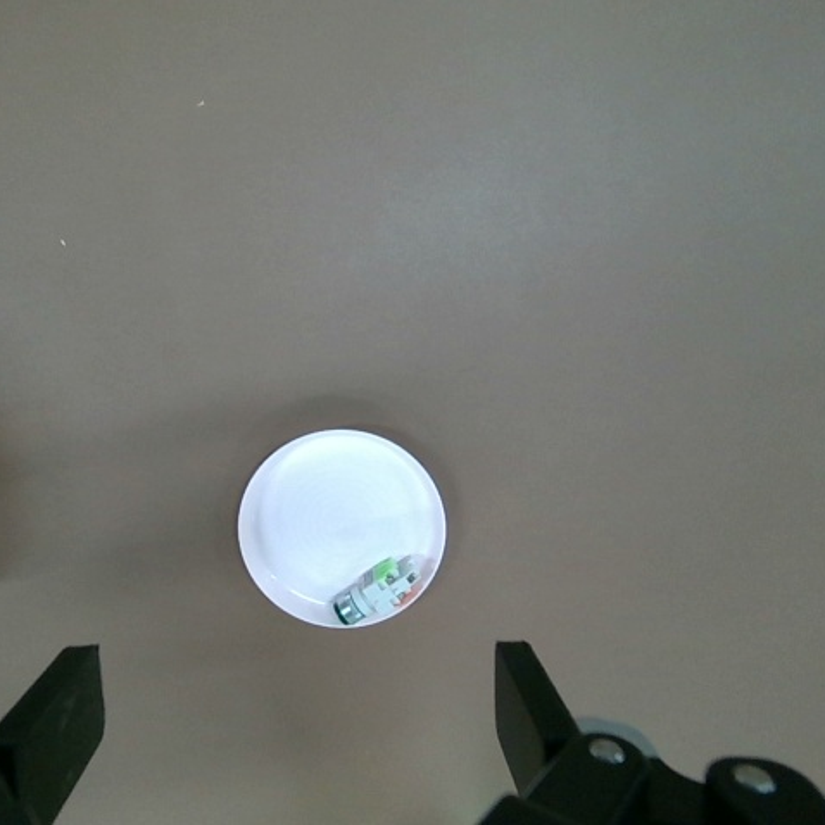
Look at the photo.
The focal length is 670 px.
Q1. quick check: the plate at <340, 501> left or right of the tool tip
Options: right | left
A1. right

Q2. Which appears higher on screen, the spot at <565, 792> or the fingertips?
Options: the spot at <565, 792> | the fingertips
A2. the fingertips

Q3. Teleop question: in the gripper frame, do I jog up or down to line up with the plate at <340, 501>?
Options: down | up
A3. down

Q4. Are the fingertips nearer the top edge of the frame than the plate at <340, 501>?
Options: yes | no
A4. no

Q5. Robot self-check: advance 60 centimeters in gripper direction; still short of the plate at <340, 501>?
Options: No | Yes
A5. No

